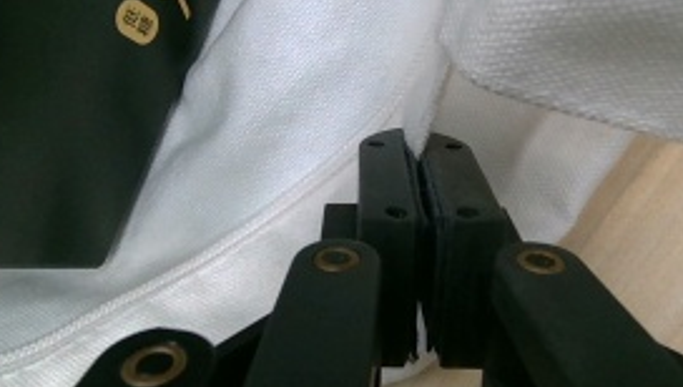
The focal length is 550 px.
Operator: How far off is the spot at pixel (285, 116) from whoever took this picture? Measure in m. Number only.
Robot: 0.112
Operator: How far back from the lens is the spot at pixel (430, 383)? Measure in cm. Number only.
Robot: 11.1
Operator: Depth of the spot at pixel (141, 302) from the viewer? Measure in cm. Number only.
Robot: 11.7
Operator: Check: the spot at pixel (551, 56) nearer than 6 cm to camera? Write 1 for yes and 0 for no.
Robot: 0
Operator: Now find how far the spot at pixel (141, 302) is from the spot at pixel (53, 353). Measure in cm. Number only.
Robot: 2.2
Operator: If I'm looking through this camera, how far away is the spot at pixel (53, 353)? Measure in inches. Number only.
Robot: 4.7
